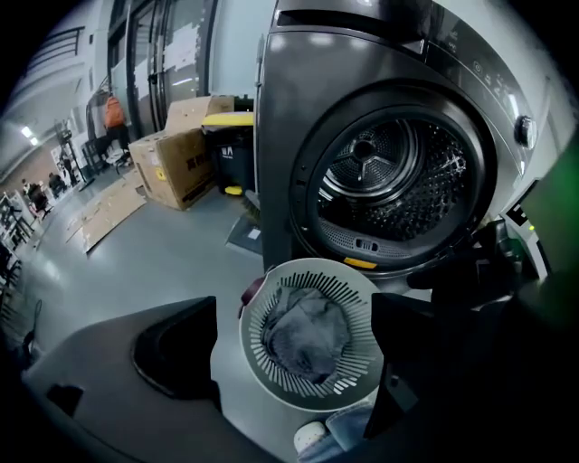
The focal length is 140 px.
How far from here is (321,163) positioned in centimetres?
21.2

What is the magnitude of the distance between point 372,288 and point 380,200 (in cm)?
52.2

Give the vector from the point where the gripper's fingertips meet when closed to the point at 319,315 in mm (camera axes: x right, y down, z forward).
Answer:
(71, 197, 255)

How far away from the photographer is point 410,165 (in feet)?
1.608

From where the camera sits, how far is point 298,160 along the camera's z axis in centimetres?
21.4

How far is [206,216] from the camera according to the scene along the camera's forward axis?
0.788 m

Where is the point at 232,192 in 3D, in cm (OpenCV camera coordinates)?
(-43.3, -28.1, 92.0)

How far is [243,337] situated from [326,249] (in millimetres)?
281

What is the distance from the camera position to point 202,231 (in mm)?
709

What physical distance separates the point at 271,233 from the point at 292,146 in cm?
21.9

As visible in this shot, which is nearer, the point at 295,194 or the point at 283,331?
the point at 295,194

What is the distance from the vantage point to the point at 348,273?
0.350m

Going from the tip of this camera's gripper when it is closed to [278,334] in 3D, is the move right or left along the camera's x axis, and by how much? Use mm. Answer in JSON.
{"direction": "left", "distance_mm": 51}

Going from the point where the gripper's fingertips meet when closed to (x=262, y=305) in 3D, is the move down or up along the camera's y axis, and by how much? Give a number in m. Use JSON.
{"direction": "down", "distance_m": 0.162}

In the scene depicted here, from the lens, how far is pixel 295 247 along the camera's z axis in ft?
1.208

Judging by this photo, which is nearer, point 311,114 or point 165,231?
point 311,114

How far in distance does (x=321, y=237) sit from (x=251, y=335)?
0.971ft

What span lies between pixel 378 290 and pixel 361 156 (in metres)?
0.579

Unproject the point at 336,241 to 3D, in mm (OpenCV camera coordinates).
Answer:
(116, 30, 360)

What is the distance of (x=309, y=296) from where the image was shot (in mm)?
428

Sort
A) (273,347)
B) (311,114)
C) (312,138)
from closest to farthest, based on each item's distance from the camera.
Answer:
(311,114) → (312,138) → (273,347)

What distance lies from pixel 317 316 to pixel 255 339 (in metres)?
0.184

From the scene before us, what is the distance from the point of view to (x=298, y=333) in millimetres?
327

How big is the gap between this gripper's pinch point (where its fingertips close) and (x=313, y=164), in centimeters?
20.0

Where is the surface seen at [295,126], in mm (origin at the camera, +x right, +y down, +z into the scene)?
(3, -154, 172)

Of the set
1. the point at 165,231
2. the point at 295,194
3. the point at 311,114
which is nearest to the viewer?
the point at 311,114

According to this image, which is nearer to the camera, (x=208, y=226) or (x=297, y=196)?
(x=297, y=196)
